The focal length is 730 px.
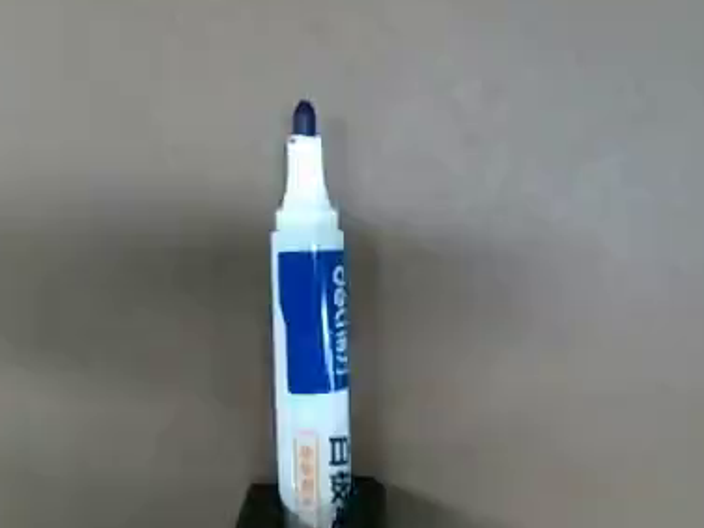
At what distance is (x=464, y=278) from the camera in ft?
0.499

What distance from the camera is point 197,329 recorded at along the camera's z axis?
0.155 m

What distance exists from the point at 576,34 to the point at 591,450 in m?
0.088

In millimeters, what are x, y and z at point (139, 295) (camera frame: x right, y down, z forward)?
(-45, 7, 155)

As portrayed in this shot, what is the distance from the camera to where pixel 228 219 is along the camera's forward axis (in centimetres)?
15.3

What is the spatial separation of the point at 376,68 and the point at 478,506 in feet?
0.313

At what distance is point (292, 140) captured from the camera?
0.482 ft

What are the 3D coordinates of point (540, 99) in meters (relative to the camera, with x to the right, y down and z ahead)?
(0.039, -0.034, 0.150)

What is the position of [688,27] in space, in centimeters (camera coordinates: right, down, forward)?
(6.9, -4.9, 14.8)

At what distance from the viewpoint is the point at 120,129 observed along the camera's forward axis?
0.503 ft

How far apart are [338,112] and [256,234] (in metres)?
0.031

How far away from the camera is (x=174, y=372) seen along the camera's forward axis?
155mm

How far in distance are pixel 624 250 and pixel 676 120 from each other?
0.096 ft

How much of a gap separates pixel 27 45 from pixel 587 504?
0.506 ft

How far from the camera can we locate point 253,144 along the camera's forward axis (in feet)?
0.500

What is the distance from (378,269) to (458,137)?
1.27 inches

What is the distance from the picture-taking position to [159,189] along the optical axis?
0.154 m

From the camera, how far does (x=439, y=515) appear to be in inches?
6.09
